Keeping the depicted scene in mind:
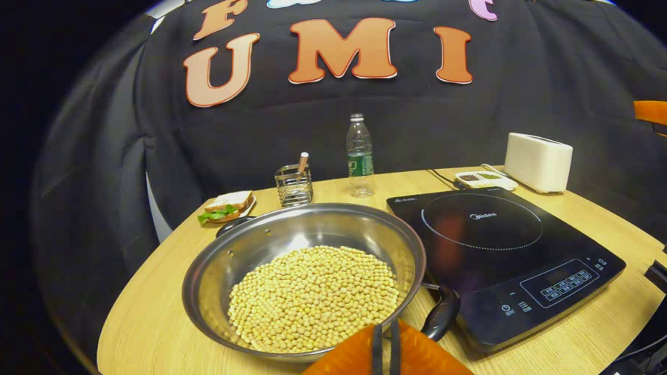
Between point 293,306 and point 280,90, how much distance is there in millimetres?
768

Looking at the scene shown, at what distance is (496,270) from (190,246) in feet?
1.863

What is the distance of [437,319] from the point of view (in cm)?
13.5

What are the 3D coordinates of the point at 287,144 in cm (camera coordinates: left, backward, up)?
(17.0, -83.9, 17.6)

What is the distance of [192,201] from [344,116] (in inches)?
28.69

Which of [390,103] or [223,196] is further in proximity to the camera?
[390,103]

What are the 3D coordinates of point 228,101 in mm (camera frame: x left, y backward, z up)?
(397, -763, 366)

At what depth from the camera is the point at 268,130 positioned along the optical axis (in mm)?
817

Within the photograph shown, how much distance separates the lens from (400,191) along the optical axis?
1.983 ft

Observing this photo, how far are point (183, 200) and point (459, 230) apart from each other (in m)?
0.992

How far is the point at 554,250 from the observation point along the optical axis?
7.68 inches

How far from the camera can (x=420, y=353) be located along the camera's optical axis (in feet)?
0.270

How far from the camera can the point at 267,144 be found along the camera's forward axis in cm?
83.6

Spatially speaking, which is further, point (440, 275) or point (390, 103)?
point (390, 103)

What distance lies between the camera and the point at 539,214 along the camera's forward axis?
0.289 meters

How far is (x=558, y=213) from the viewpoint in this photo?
0.348 metres

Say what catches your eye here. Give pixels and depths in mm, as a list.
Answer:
- pot [306,279]: 279 mm
- induction cooktop [510,256]: 211 mm

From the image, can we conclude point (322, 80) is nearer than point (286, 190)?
No
